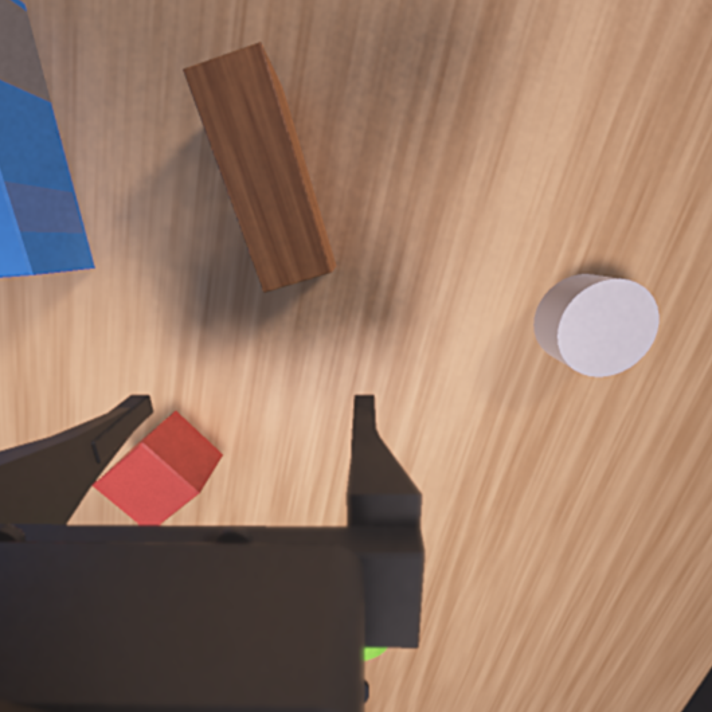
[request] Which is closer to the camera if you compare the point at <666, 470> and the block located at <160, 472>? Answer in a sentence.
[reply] That would be the block located at <160, 472>.
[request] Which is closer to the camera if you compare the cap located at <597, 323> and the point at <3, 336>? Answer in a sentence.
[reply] That would be the cap located at <597, 323>.
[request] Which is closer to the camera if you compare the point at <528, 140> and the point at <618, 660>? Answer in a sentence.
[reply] That would be the point at <528, 140>.
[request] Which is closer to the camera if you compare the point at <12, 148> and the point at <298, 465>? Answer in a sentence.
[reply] That would be the point at <12, 148>.
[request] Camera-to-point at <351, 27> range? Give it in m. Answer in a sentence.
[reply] Its depth is about 0.14 m.
